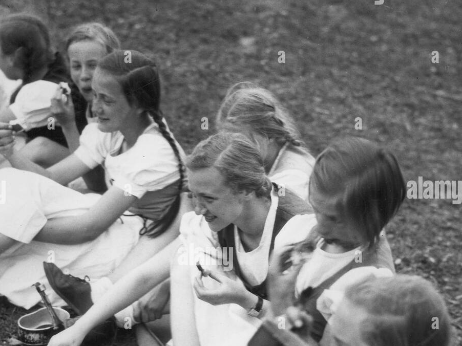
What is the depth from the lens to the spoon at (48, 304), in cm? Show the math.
Edge pixels: (37, 282), (60, 330)
Real span across the view ≈ 22.0 cm
Apparent span = √((60 − 37)² + (330 − 282)²) = 53 px
Focal length ≈ 770 px
Depth = focal length × real span / apparent span = 770 × 22.0 / 53 = 319.6 cm
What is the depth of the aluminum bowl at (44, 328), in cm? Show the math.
Edge pixels: (17, 321), (68, 321)
Real span across the view ≈ 21.6 cm
Apparent span = 68 − 17 = 51 px
Depth = focal length × real span / apparent span = 770 × 21.6 / 51 = 326.1 cm
